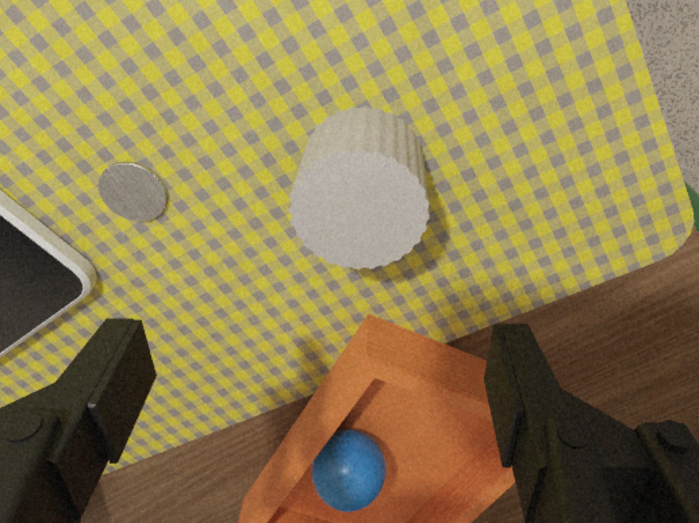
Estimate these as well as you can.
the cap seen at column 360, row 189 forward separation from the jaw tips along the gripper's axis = 5.2 centimetres.
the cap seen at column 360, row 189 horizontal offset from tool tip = Right 0.7 centimetres.
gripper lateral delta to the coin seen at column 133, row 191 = Left 7.2 centimetres.
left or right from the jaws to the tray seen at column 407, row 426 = Right.
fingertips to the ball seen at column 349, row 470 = 13.7 centimetres.
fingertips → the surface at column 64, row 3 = 12.6 centimetres.
